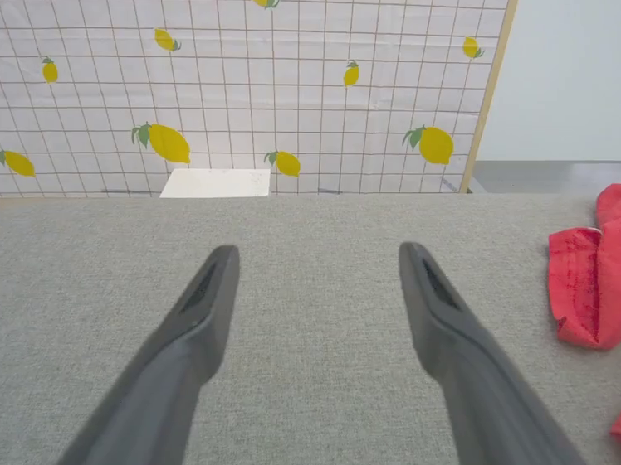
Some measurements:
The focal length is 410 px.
For this photo, is the surface at (x=370, y=290) or the lemon-print panel at (x=189, y=70) closer to the camera?
Answer:
the surface at (x=370, y=290)
How much farther than the surface at (x=167, y=130) is the surface at (x=565, y=59) from the camera?
Answer:
14.5cm
Are the camera and the surface at (x=124, y=210) more than 30cm apart? Reply YES or NO.
Answer:
YES
Looking at this photo, would you say the surface at (x=435, y=23) is nearer to the camera than the surface at (x=434, y=440)? Reply YES or NO.
Answer:
NO
Camera-to-surface at (x=446, y=8) range?
Answer:
75.5cm
Please compute the straight-line distance between the surface at (x=434, y=440) and the lemon-print panel at (x=189, y=70).
Answer:
78.7cm
If I drew a straight line from the surface at (x=565, y=59) to the surface at (x=167, y=130), how long would it be?
Answer:
98.7cm
